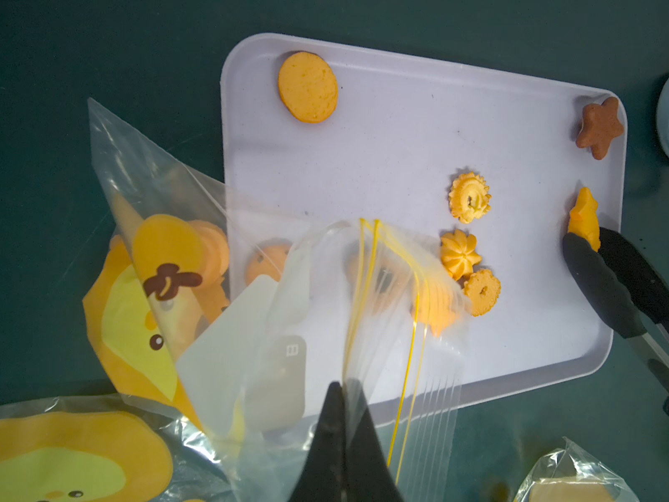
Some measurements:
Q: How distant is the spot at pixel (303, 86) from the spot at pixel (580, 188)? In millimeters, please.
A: 283 millimeters.
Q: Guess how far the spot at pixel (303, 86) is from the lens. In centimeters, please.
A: 18.7 centimeters.
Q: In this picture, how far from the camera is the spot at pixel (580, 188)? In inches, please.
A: 10.7 inches.
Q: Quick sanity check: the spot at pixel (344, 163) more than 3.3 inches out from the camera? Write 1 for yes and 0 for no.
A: 1
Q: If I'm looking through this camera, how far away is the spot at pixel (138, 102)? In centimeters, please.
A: 17.1 centimeters.
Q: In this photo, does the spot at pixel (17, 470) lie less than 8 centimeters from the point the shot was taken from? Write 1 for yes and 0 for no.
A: 0
